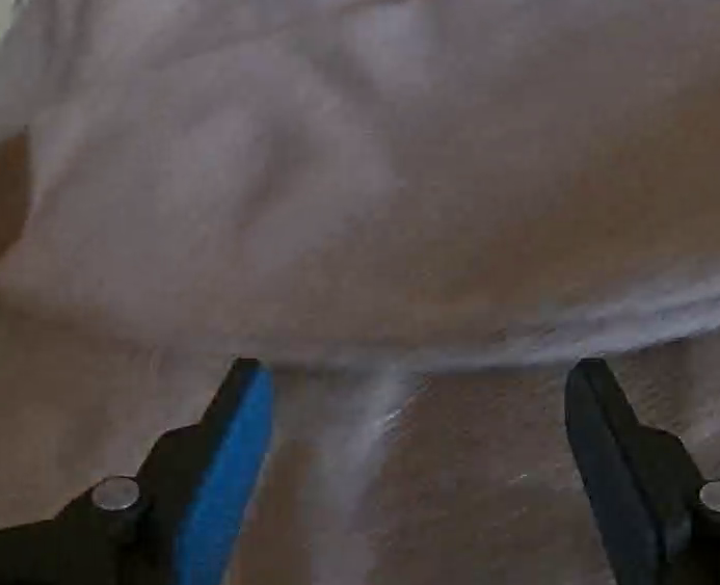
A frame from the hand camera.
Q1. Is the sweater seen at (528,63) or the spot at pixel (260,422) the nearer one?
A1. The spot at pixel (260,422) is nearer the lens.

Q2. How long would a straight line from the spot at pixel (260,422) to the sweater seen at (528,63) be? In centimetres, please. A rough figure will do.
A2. It comes to 14 cm.

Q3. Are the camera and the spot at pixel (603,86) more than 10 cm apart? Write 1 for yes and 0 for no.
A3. 1

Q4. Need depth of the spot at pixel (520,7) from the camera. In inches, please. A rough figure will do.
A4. It's roughly 8 in from the lens.

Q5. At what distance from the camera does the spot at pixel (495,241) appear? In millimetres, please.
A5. 173 mm, roughly.

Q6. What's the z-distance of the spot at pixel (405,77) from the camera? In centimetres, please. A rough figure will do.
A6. I'd say 21 cm.

